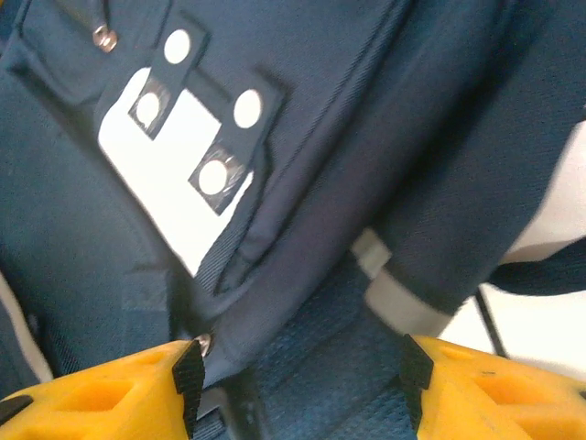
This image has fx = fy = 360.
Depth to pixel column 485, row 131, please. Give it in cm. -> 9.8 centimetres.
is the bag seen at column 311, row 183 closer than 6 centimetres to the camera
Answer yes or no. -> No
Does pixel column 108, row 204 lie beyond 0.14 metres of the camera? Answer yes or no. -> Yes
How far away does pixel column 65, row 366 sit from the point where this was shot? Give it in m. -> That's 0.195 metres.
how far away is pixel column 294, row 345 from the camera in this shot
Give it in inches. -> 5.5 inches, roughly.
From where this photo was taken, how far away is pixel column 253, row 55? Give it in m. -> Maybe 0.148 metres.
